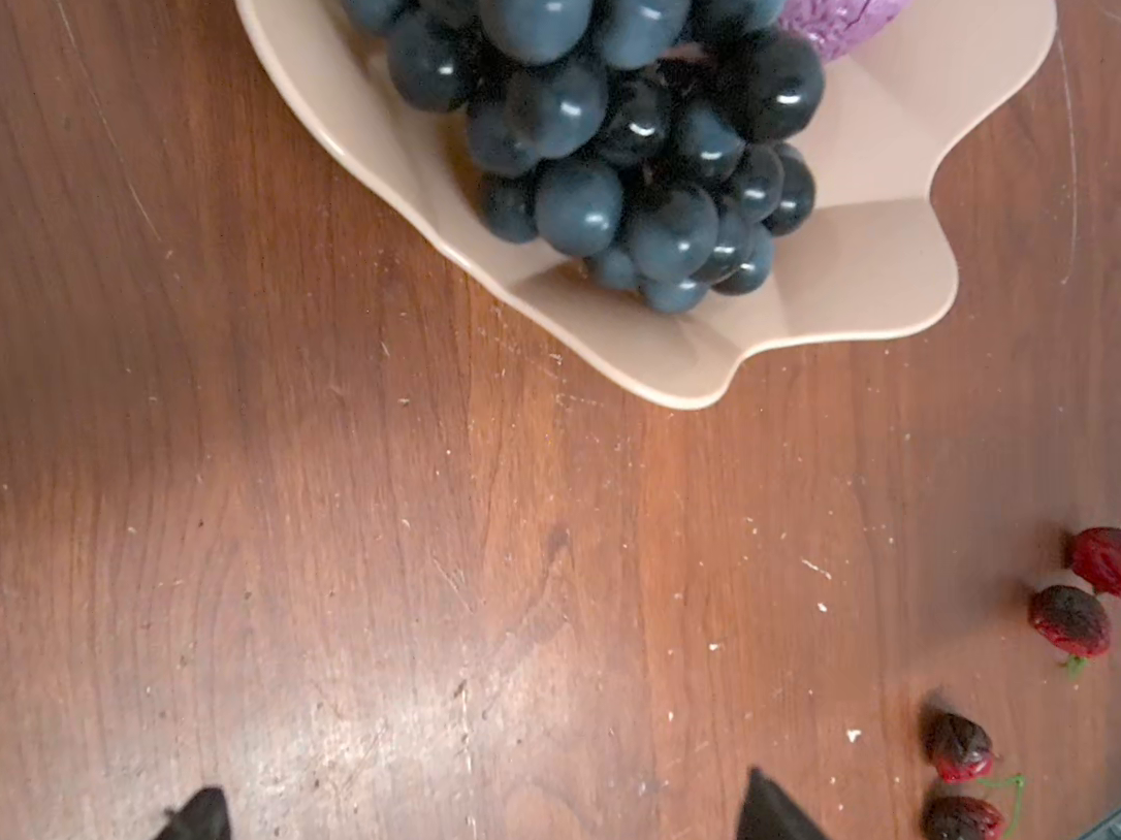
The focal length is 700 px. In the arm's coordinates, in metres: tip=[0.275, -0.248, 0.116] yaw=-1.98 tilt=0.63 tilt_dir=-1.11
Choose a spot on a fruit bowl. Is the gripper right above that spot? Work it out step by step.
Fruit bowl: at (867, 277)
Going straight down, the gripper lands at: (316, 615)
Offset right in the image ≈ 0.140 m
Offset up in the image ≈ 0.087 m
Image right, in the arm's axes = (cos(yaw), sin(yaw)) = (cos(-1.98), sin(-1.98)) = (-0.398, -0.917)
Image up, in the arm's axes = (-sin(yaw), cos(yaw)) = (0.917, -0.398)
Move = offset right * image right + offset up * image up = 0.140 * (-0.398, -0.917) + 0.087 * (0.917, -0.398) = (0.024, -0.163) m
Goal = tip + move = (0.275, -0.248) + (0.024, -0.163) = (0.299, -0.411) m
Length of the move = sqrt(0.024^2 + (-0.163)^2) = 0.165 m
Lined up (within 0.02 m)? 0.165 >= 0.02, so no
